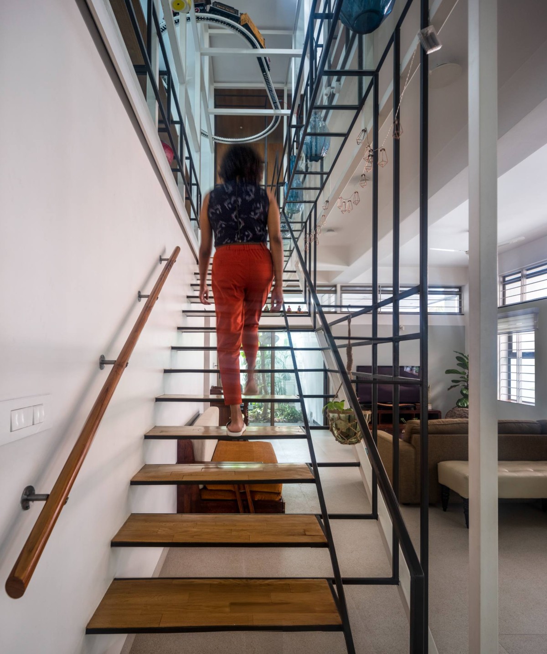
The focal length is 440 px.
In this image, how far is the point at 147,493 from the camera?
2.50 m

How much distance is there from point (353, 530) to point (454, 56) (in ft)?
11.3

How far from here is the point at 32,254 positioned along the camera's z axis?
1156 millimetres

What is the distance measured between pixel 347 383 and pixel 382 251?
517 cm

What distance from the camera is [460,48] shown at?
84.2 inches

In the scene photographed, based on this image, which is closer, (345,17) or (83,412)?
(83,412)

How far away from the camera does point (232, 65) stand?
269 inches

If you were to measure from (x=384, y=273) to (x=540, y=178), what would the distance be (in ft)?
14.7

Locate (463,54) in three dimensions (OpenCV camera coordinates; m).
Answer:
(0.94, -1.36, 2.17)

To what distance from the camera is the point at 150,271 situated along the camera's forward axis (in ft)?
8.52

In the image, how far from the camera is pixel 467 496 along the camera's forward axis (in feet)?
12.2

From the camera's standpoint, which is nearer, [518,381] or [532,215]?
[532,215]

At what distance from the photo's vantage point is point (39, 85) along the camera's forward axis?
119 cm

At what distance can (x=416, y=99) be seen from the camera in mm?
2543

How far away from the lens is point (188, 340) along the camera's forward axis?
13.3 ft

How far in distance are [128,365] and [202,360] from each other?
2.93m

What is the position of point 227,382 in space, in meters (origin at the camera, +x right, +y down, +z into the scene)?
(-0.23, 0.28, 2.18)

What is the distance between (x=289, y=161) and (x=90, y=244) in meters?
2.93

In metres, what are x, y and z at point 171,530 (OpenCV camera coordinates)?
(-0.46, 0.91, 1.96)

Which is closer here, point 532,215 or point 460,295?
point 532,215

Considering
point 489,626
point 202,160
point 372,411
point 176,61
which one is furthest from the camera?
point 202,160

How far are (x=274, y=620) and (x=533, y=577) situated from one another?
2227mm

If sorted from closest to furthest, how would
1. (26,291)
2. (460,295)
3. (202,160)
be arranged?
(26,291)
(202,160)
(460,295)
